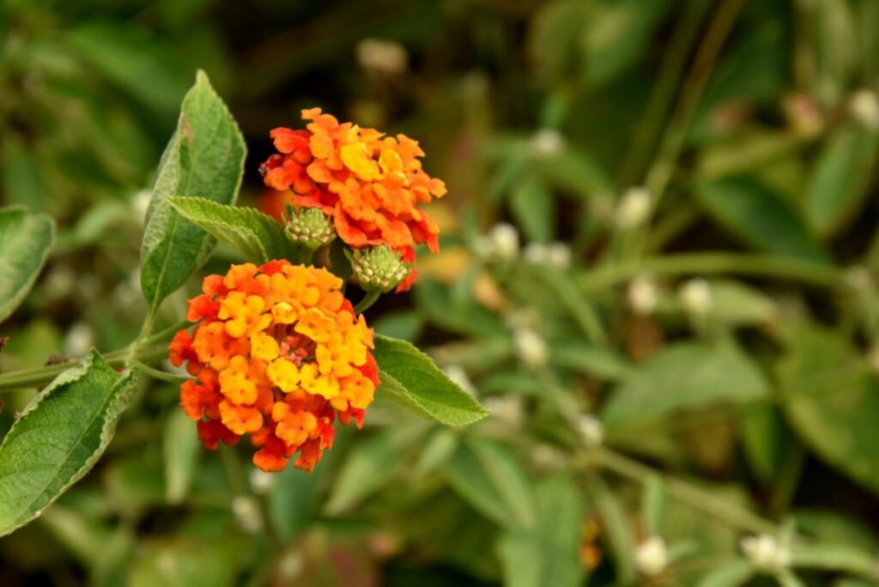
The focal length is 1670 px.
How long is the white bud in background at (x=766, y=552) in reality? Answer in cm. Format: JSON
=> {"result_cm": 1.1}
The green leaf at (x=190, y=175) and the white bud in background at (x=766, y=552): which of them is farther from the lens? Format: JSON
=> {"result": "white bud in background"}
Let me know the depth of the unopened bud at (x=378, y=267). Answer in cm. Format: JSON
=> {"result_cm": 23.7}
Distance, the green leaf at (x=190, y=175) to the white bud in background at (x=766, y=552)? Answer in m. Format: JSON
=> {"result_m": 0.145}
